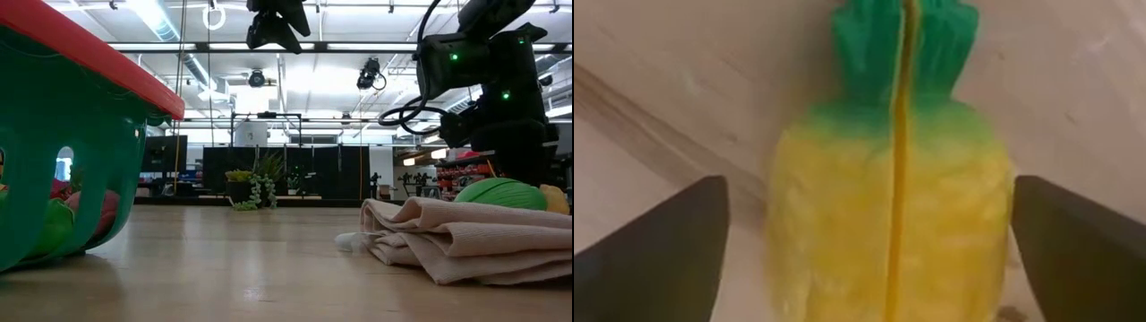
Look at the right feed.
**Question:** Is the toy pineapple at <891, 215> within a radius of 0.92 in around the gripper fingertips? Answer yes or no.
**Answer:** Yes

